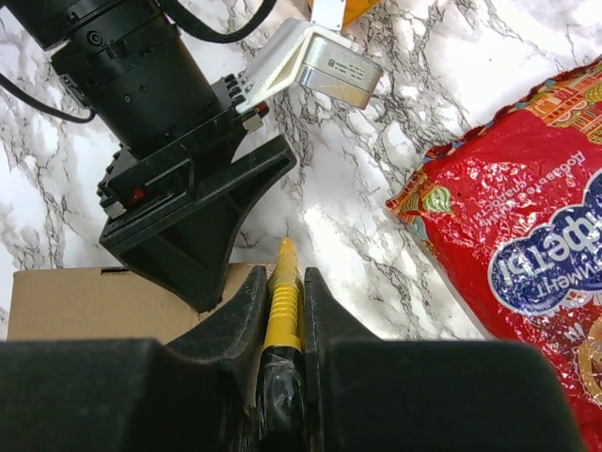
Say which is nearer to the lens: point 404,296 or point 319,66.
point 319,66
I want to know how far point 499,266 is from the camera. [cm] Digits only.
24.2
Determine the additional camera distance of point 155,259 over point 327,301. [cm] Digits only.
8.8
